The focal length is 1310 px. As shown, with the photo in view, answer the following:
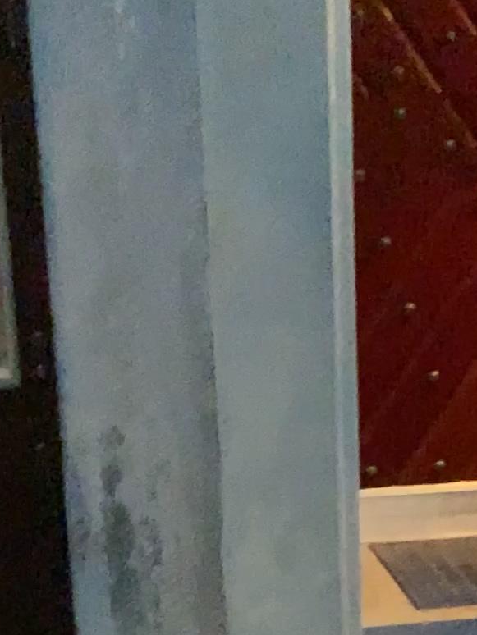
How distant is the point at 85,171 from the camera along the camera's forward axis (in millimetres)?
2243

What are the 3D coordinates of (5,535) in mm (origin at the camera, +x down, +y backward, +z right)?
(380, -2267, -408)

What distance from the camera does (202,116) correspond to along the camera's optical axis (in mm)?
2255

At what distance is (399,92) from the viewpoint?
325 cm

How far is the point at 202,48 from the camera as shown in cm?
224

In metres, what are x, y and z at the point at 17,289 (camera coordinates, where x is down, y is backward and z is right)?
(-0.05, -2.24, -0.37)

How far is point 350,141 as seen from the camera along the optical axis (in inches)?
126

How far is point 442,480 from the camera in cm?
337

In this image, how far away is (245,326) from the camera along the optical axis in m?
2.30

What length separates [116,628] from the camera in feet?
7.64

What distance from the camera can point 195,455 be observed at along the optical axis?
231cm
